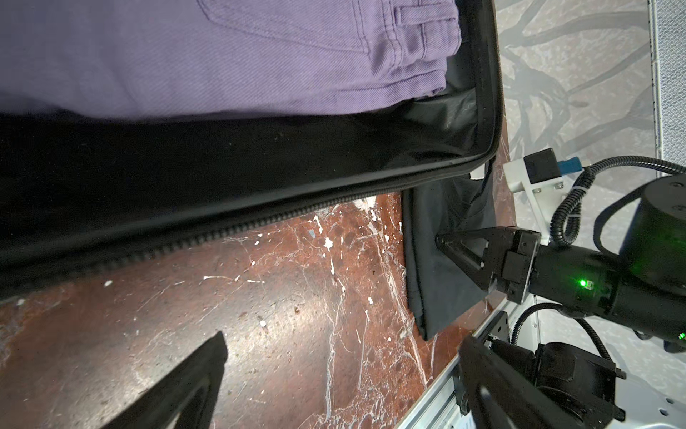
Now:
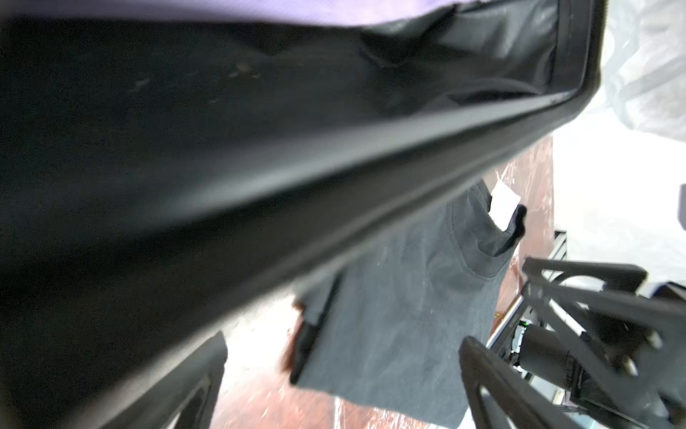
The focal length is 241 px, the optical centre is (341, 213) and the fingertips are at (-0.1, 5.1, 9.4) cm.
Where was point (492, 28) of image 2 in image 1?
[437, 111]
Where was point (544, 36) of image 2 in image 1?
[469, 118]
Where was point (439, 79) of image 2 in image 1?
[404, 141]
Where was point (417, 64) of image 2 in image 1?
[391, 130]
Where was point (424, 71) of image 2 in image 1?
[395, 135]
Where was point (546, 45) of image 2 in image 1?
[471, 124]
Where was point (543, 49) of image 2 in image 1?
[469, 126]
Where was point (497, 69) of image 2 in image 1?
[441, 137]
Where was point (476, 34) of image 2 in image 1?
[428, 114]
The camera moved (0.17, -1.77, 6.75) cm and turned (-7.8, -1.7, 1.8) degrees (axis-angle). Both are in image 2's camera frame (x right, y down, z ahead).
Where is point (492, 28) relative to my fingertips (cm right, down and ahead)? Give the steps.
Match in image 1: (437, 111)
Lens distortion: small
Without the rotation = (437, 111) rotated by (7.8, 1.7, -1.8) degrees = (449, 65)
Parallax in x = 449 - 492 = -43 px
Pixels from centre = 449 - 341 = 108 px
Depth = (focal length * move right - pixels from centre * move ahead) / parallax = (241 * 0.17 - 108 * 6.75) / (-43) = (40.97 - 729) / (-43) = -688.03 / (-43) = 16.0 cm
Right of the camera: about 10.0 cm
Down from the camera: about -11.5 cm
From the fingertips = (right, down, depth) - fingertips = (10.0, -11.5, 16.0) - (-0.1, 5.1, 9.4) = (10.1, -16.6, 6.6) cm
Between the fingers? no
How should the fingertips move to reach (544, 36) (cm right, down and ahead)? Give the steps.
Match in image 1: (469, 118)
Lens distortion: small
Without the rotation = (469, 118) rotated by (7.8, 1.7, -1.8) degrees = (484, 71)
Parallax in x = 484 - 544 = -60 px
Pixels from centre = 484 - 341 = 143 px
Depth = (focal length * move right - pixels from centre * move ahead) / parallax = (241 * 0.17 - 143 * 6.75) / (-60) = (40.97 - 965.25) / (-60) = -924.28 / (-60) = 15.4 cm
Right of the camera: about 13.0 cm
Down from the camera: about -10.6 cm
From the fingertips = (right, down, depth) - fingertips = (13.0, -10.6, 15.4) - (-0.1, 5.1, 9.4) = (13.1, -15.7, 6.0) cm
Between the fingers? no
